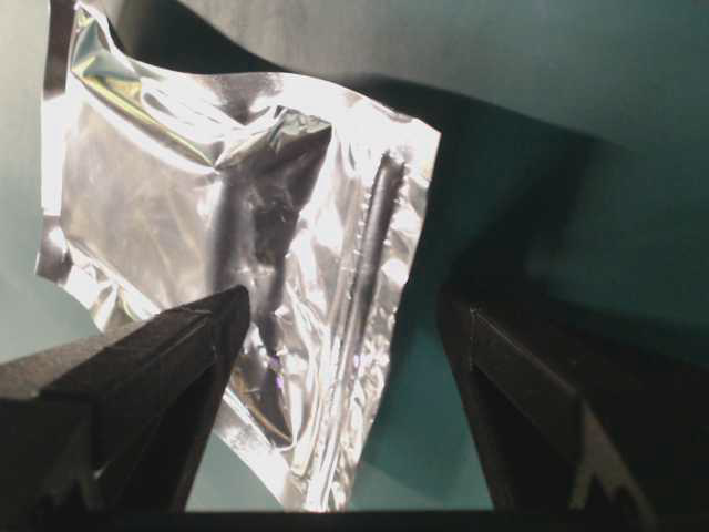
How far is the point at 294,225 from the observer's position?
0.19 meters

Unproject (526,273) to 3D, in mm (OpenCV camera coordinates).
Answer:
(37, -1, 152)

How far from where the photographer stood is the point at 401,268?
156mm

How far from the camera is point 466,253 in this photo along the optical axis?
0.16 m

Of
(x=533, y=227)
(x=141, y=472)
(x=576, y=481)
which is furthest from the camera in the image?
(x=533, y=227)

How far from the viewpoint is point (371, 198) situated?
0.528 ft

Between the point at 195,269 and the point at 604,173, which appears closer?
the point at 604,173

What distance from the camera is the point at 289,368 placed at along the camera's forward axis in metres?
0.20

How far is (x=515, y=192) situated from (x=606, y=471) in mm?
83

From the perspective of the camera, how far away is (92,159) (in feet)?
0.78

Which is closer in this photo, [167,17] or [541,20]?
[541,20]

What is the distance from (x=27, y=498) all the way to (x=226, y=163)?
0.424 ft

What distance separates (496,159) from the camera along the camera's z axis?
0.499 ft

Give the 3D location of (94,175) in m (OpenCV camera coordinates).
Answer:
(-0.085, -0.034, 0.240)

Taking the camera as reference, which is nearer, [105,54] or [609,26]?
[609,26]

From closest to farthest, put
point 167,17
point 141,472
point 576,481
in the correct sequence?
point 576,481
point 141,472
point 167,17

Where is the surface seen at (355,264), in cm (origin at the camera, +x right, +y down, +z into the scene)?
(0.1, -0.3, 16.8)

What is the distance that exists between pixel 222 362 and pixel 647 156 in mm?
88

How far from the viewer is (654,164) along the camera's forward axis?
130mm

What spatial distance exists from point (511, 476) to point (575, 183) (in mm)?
59

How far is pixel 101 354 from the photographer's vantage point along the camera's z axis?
106mm

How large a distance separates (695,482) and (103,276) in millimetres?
224

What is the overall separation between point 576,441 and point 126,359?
0.206ft
